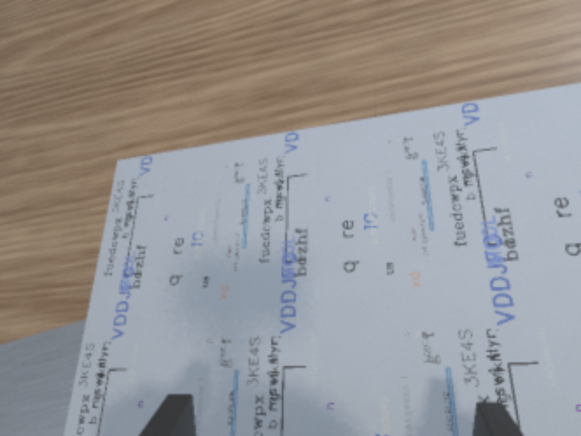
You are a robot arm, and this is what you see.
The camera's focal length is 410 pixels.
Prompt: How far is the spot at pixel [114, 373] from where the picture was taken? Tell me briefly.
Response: The distance from the camera to the spot at pixel [114, 373] is 22.1 cm.

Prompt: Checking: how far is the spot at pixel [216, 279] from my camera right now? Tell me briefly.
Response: In camera coordinates, the spot at pixel [216, 279] has a depth of 21.8 cm.

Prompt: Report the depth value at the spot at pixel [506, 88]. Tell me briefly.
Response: The spot at pixel [506, 88] sits 19.5 cm from the camera.

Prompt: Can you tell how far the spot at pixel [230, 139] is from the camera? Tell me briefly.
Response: Measured from the camera, the spot at pixel [230, 139] is 24.6 cm away.

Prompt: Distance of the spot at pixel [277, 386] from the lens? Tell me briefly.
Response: Along the camera's viewing axis, the spot at pixel [277, 386] is 18.9 cm out.

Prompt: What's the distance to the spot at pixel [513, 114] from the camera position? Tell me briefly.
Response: Seen from the camera, the spot at pixel [513, 114] lies at a depth of 18.9 cm.

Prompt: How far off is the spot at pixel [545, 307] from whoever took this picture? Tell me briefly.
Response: The distance between the lens and the spot at pixel [545, 307] is 15.9 cm.

